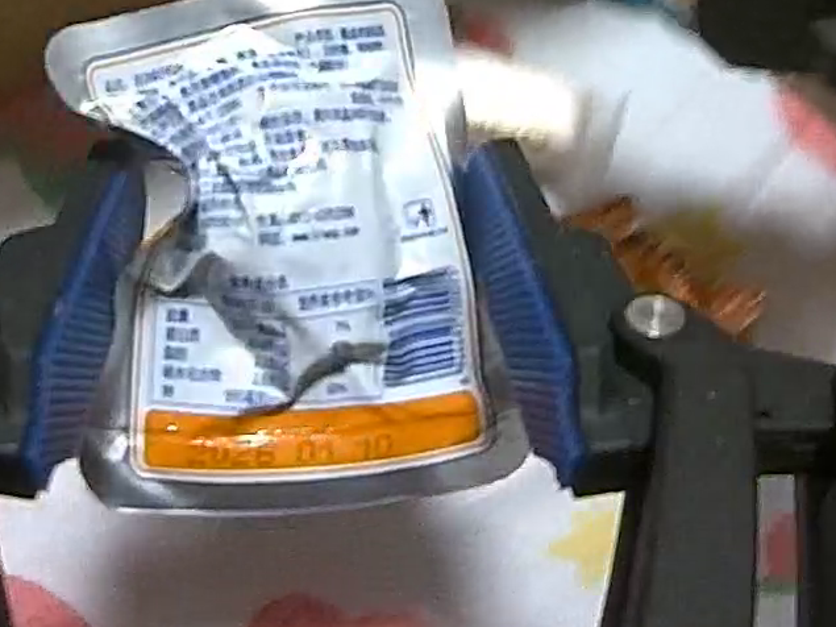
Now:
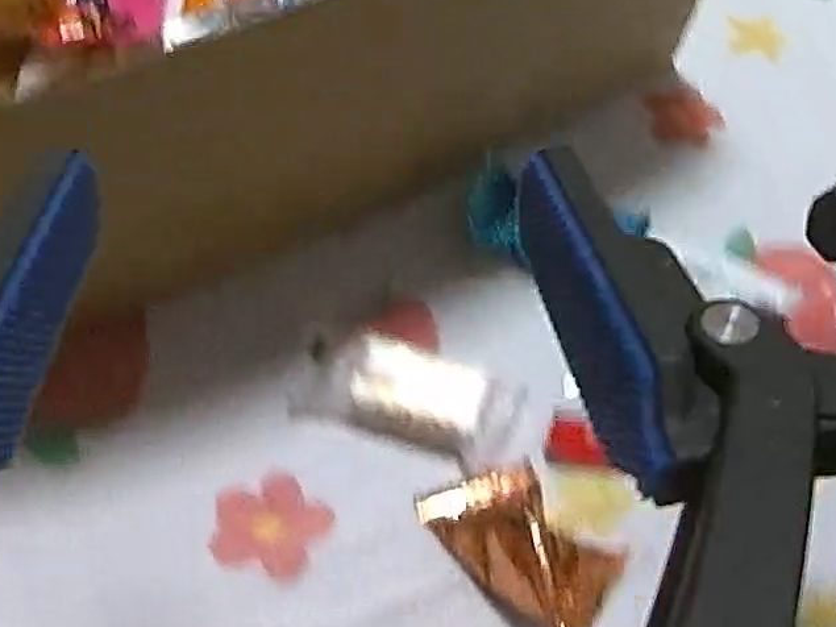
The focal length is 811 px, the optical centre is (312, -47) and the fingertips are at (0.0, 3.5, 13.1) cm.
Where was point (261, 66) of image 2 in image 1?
out of view
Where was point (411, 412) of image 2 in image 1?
[501, 127]
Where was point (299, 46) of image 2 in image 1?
out of view
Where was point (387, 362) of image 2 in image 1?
[471, 66]
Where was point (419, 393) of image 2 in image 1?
[508, 109]
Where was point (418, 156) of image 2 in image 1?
out of view
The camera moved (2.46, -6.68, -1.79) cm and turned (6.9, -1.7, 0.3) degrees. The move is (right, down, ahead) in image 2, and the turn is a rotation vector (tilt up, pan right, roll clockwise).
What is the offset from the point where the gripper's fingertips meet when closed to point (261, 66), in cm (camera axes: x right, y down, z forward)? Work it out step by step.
In image 1: out of view, so can't triangulate
Depth by eye ≈ 18.9 cm
Right of the camera = (x - centre x) * depth / focal length = (261 - 312) * 18.9 / 811 = -1.2 cm
Down from the camera = (y - centre y) * depth / focal length = (66 - (-47)) * 18.9 / 811 = 2.6 cm
Offset = (right, down, depth) - fingertips = (-1.2, 2.6, 18.9) - (0.0, 3.5, 13.1) = (-1.2, -0.9, 5.8) cm
Between the fingers? no
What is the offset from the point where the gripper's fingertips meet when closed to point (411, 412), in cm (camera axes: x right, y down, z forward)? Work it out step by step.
In image 1: (501, 127)
Lens distortion: too large to triangulate
Depth by eye ≈ 20.7 cm
Right of the camera ≈ 2.9 cm
Down from the camera ≈ 13.4 cm
Offset = (right, down, depth) - fingertips = (2.9, 13.4, 20.7) - (0.0, 3.5, 13.1) = (2.9, 9.9, 7.6) cm
Between the fingers? no
